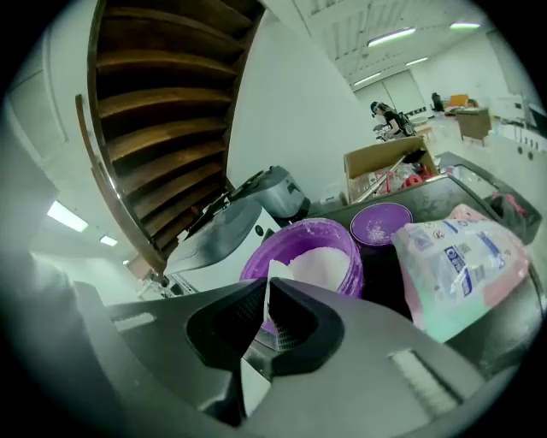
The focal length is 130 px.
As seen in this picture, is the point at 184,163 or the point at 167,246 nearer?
the point at 184,163

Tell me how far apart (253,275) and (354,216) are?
0.363 meters

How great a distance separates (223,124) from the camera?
119.1 centimetres

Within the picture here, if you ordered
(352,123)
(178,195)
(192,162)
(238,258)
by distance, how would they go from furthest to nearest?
(178,195)
(192,162)
(352,123)
(238,258)

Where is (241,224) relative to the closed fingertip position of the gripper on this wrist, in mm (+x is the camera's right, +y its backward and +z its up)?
(-114, -402, 17)

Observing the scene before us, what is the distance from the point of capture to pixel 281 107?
1037 mm

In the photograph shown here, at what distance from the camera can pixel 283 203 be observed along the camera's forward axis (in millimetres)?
1022

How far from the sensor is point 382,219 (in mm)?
286

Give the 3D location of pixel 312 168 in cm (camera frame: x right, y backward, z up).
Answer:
(44.2, -132.5, 50.5)

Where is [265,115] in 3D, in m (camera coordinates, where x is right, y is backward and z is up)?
(-0.064, -1.120, 1.019)

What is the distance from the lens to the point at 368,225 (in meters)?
0.304

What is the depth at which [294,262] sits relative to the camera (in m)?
0.247

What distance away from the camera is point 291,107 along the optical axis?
1017 millimetres

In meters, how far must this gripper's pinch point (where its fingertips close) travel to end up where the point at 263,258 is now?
0.123

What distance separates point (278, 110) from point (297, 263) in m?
1.390

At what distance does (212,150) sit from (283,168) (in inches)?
32.93

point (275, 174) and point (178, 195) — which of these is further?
point (178, 195)

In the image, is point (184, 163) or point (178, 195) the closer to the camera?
point (184, 163)

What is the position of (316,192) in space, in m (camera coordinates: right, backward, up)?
(0.534, -1.477, 0.268)

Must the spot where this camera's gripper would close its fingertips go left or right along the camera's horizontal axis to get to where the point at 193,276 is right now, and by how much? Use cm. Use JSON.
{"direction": "left", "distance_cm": 29.2}

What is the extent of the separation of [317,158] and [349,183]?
2.383 feet

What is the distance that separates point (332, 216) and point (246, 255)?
0.349 meters

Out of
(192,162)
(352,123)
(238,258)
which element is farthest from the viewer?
(192,162)

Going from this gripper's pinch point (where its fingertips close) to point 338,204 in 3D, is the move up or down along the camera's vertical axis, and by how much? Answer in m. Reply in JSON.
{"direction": "up", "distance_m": 0.139}

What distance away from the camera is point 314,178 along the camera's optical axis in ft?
4.529

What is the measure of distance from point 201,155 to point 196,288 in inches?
48.89

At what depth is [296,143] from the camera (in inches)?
47.79
